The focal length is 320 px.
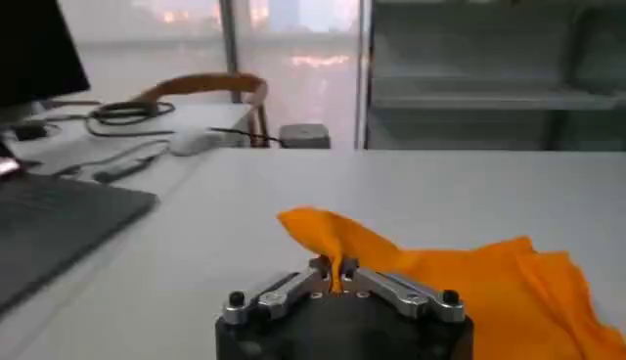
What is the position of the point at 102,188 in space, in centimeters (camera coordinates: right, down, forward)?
(-30.6, 0.6, 46.3)

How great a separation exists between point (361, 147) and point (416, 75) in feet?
1.761

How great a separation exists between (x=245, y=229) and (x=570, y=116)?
1.688 metres

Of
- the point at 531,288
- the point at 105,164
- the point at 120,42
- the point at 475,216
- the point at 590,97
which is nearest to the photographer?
the point at 531,288

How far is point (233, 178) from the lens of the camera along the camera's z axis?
0.511 meters

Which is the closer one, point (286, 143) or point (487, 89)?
point (487, 89)

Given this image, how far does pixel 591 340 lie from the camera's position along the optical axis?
21.7 centimetres

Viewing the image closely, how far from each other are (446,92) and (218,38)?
1232 millimetres

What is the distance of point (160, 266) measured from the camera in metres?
0.330

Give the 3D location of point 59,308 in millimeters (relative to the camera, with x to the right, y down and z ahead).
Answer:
(-225, 110, 283)

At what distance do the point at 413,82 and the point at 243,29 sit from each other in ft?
3.102

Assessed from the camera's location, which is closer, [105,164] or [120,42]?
[105,164]

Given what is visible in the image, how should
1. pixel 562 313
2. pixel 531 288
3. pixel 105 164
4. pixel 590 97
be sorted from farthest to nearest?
pixel 590 97 > pixel 105 164 > pixel 531 288 > pixel 562 313

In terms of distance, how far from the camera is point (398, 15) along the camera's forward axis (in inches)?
55.84

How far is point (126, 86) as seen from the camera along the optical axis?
76.06 inches

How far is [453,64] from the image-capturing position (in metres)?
1.488

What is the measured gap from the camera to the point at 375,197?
45.1 centimetres

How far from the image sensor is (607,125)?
1.254m

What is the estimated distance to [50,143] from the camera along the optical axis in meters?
0.685

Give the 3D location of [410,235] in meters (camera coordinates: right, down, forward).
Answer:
(0.111, 0.059, 0.371)

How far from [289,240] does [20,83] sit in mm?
603

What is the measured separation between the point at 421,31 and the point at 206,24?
3.654ft

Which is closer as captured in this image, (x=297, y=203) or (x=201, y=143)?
(x=297, y=203)
